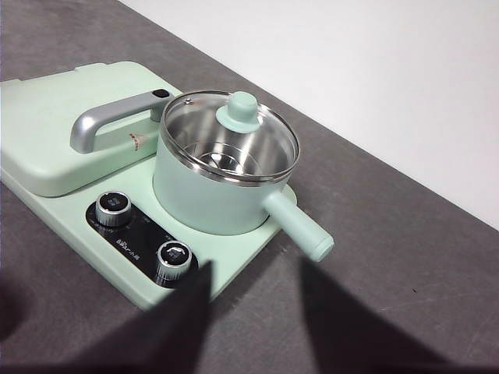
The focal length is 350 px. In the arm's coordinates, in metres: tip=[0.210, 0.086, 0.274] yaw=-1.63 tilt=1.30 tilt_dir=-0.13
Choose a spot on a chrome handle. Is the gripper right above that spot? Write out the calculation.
Chrome handle: pixel (96, 117)
Where the gripper would land: below the picture
Error right in the picture ~ -0.141 m
Error up in the picture ~ 0.252 m
Picture right, in the arm's axes = (cos(yaw), sin(yaw)) = (cos(-1.63), sin(-1.63)) = (-0.059, -0.998)
Picture up, in the arm's axes = (-sin(yaw), cos(yaw)) = (0.998, -0.059)
Move = error right * picture right + error up * picture up = -0.141 * (-0.059, -0.998) + 0.252 * (0.998, -0.059) = (0.260, 0.126) m
New position = tip + move = (0.210, 0.086) + (0.260, 0.126) = (0.470, 0.212) m
Length of the move = sqrt(0.260**2 + 0.126**2) = 0.289 m
Lined up (within 0.02 m)? 0.289 >= 0.02, so no
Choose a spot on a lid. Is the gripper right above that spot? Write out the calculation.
Lid: pixel (222, 134)
Where the gripper would land: below the picture
Error right in the picture ~ -0.012 m
Error up in the picture ~ 0.267 m
Picture right, in the arm's axes = (cos(yaw), sin(yaw)) = (cos(-1.63), sin(-1.63)) = (-0.059, -0.998)
Picture up, in the arm's axes = (-sin(yaw), cos(yaw)) = (0.998, -0.059)
Move = error right * picture right + error up * picture up = -0.012 * (-0.059, -0.998) + 0.267 * (0.998, -0.059) = (0.267, -0.004) m
New position = tip + move = (0.210, 0.086) + (0.267, -0.004) = (0.477, 0.082) m
Length of the move = sqrt(0.267**2 + (-0.004)**2) = 0.267 m
Lined up (within 0.02 m)? 0.267 >= 0.02, so no
